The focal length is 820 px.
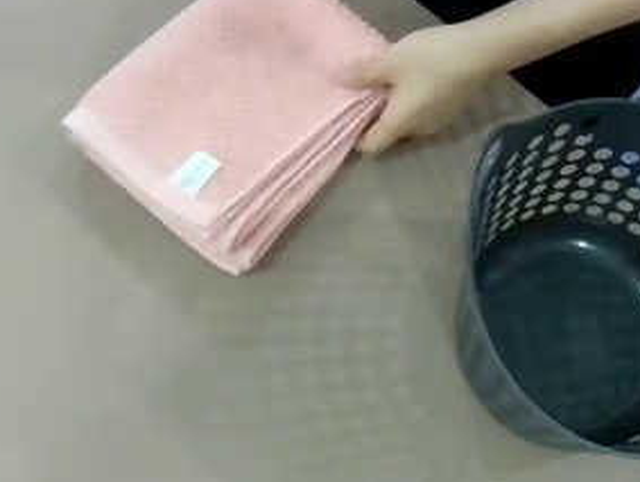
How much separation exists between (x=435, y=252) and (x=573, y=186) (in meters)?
0.14

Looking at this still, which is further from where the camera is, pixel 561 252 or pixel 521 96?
pixel 521 96

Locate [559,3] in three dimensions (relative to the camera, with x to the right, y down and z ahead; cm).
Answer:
(18.2, -18.9, 60.3)

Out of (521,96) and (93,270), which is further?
(521,96)

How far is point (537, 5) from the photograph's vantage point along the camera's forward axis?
611 mm

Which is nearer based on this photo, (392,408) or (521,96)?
(392,408)

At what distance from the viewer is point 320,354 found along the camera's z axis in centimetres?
66.6

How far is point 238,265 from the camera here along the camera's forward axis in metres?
0.67

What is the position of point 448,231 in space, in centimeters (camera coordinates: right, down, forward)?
(11.1, -0.9, 70.3)

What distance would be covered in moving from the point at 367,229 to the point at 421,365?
12.6 cm

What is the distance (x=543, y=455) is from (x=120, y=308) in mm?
375

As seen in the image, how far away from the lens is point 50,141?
731 mm

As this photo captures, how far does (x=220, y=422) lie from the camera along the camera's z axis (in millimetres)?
647

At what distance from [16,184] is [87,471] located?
0.27m

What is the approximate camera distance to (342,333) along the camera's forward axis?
26.45 inches

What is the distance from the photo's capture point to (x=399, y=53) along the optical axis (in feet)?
2.16

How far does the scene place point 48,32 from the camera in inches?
30.38

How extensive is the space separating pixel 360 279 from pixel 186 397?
17.5 cm

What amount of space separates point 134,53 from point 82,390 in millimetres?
291

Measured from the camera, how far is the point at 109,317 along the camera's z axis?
2.215 feet

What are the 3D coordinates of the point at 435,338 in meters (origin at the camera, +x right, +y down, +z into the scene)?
(0.096, 0.080, 0.671)
